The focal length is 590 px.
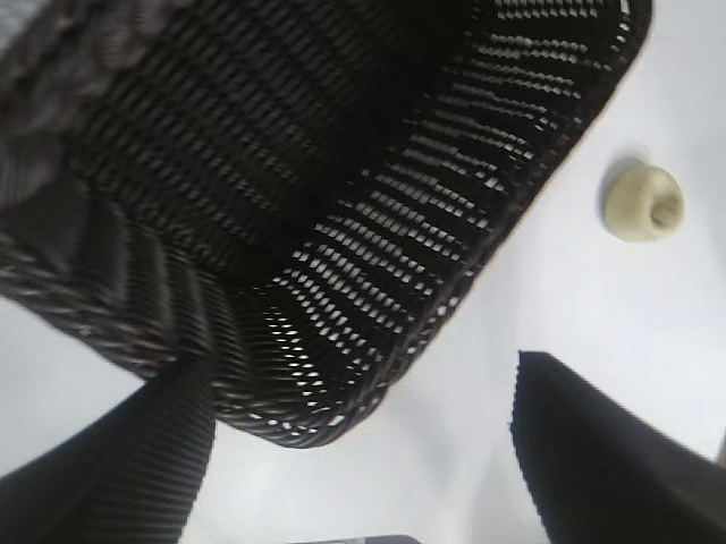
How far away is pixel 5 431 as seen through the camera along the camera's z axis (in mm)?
288

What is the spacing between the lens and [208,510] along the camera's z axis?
359 millimetres

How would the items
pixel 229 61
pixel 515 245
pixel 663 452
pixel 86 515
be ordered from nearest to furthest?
pixel 86 515 < pixel 663 452 < pixel 229 61 < pixel 515 245

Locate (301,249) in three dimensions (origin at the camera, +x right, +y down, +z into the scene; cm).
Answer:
(-3.9, -0.4, 33.1)

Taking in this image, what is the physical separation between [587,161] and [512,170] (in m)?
0.178

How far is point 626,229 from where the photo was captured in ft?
1.501

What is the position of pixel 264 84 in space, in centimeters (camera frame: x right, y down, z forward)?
(-5.3, -8.7, 29.4)

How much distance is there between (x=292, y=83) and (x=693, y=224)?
1.300ft

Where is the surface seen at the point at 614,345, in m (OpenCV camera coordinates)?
(0.213, 0.077, 0.514)

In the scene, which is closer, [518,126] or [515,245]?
[518,126]

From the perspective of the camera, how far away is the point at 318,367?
10.72 inches

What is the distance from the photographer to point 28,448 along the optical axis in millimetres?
296

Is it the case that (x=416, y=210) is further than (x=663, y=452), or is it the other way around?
(x=416, y=210)

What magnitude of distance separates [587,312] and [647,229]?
8.1cm

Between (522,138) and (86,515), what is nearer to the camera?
(86,515)

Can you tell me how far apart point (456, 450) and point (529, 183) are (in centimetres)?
25.7

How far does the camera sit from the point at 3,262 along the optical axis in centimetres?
18.1

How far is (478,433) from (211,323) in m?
0.277

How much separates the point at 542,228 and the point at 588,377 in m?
0.161

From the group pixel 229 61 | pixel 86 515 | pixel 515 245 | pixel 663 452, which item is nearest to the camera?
pixel 86 515

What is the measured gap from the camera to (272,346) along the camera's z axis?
278 millimetres

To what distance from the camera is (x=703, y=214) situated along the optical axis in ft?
1.709

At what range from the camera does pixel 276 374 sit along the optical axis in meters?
0.259
